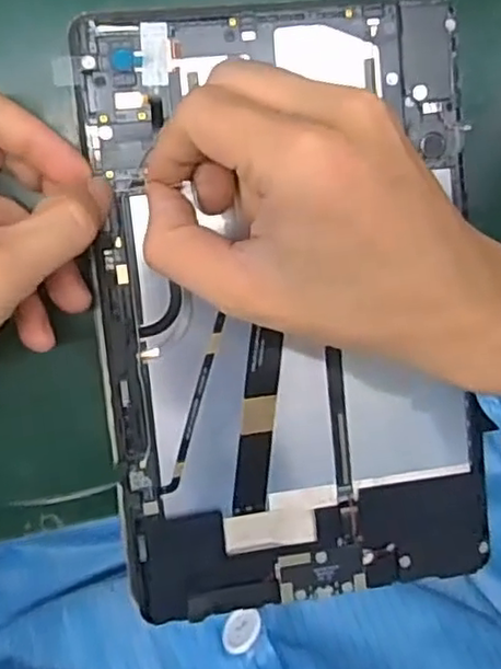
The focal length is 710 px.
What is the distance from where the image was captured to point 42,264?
23.5 cm

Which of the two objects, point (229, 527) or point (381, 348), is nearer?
point (381, 348)

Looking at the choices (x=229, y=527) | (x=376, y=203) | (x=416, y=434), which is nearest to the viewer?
(x=376, y=203)

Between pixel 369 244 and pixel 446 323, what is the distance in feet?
0.128

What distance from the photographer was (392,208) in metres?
0.211

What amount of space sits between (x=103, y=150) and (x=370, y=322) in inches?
4.82

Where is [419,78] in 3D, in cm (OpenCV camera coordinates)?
(6.8, -10.3, 27.6)

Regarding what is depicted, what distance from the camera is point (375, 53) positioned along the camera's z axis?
273 mm

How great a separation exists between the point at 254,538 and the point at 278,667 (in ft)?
0.169

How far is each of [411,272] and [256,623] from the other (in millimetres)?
183

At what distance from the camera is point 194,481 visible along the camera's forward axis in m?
0.298

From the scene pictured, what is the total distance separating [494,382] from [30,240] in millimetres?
162

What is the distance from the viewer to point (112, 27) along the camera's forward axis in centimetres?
25.7

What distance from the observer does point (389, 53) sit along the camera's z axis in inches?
10.77

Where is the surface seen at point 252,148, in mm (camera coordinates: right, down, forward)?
(1, -55, 205)

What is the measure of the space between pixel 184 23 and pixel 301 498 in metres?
0.198

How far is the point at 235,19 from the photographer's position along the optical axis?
0.264m

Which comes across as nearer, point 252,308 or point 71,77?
point 252,308

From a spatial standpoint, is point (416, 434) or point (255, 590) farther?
point (416, 434)

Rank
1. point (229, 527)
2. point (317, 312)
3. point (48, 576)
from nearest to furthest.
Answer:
point (317, 312) → point (229, 527) → point (48, 576)

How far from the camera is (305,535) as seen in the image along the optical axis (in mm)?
307

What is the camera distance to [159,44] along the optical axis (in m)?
0.261

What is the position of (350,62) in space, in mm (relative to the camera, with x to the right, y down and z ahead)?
(40, -109, 274)
